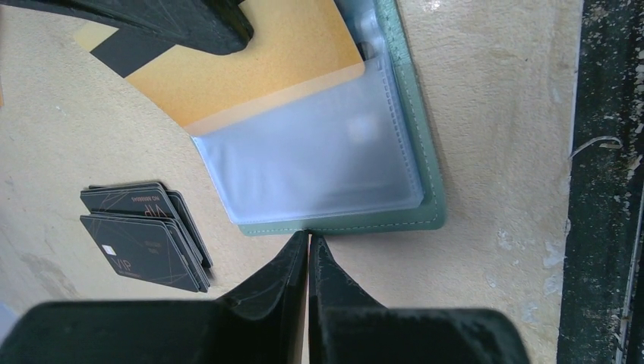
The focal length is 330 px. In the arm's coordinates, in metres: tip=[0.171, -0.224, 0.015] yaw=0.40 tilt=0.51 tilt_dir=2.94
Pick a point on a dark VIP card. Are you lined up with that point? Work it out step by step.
Dark VIP card: pixel (135, 242)
Going straight down, the gripper lands at: (316, 229)
Offset right in the image ≈ -0.122 m
Offset up in the image ≈ -0.044 m
Image right, in the arm's axes = (cos(yaw), sin(yaw)) = (cos(0.40), sin(0.40)) = (0.921, 0.389)
Image up, in the arm's axes = (-sin(yaw), cos(yaw)) = (-0.389, 0.921)
Move = offset right · image right + offset up · image up = -0.122 · (0.921, 0.389) + (-0.044) · (-0.389, 0.921) = (-0.095, -0.088) m
Goal = tip + move = (0.171, -0.224) + (-0.095, -0.088) = (0.076, -0.312) m
Length of the move = √((-0.095)² + (-0.088)²) = 0.129 m
Lined up (within 0.02 m)? 0.129 ≥ 0.02, so no
